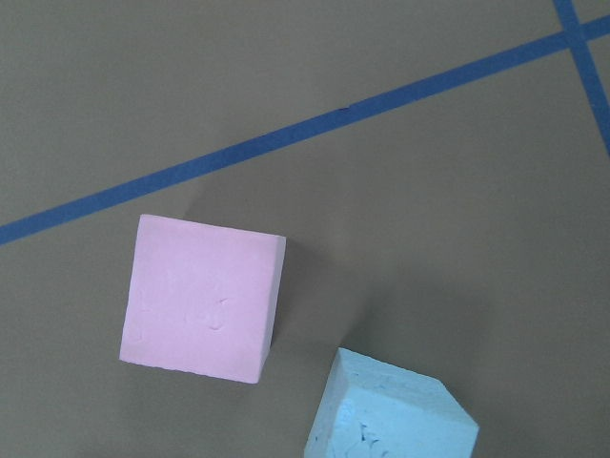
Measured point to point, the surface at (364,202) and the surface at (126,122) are 0.14 metres apart.
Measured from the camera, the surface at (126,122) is 0.24 metres away.
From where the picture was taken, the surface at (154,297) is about 0.18 metres away.
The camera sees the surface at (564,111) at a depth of 0.24 metres.
